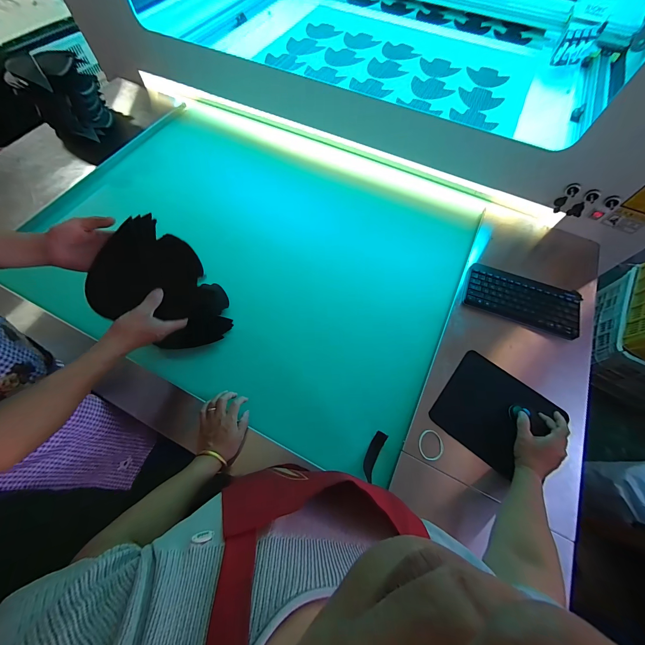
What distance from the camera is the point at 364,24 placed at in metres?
1.509

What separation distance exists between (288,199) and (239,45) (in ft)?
3.078

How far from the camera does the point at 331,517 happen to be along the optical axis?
26.2 cm

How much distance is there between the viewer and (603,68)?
127.0cm

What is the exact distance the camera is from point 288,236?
3.872 ft

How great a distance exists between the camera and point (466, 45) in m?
1.440

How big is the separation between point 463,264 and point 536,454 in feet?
1.698

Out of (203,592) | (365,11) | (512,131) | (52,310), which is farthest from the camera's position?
(365,11)

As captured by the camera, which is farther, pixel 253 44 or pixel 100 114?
pixel 253 44

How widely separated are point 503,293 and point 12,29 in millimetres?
2819

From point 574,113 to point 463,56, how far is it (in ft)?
2.088

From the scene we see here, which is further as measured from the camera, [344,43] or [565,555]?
[344,43]

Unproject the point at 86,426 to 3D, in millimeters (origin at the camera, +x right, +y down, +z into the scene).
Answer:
(-492, 216, 570)

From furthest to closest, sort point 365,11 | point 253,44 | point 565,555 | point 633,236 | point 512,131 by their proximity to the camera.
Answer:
point 365,11, point 253,44, point 512,131, point 633,236, point 565,555

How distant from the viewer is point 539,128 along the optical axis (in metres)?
1.149

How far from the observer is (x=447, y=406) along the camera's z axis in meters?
0.623

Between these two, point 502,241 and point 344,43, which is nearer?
point 502,241

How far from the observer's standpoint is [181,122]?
1.089 metres

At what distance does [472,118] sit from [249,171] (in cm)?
97.8

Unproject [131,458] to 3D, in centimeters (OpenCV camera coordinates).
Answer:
(-51.1, 36.3, 72.9)

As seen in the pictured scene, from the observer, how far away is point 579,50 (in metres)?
1.193

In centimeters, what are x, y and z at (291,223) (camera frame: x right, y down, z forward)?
(-13.1, -42.4, 116.3)

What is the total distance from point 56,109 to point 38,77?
8.4 cm
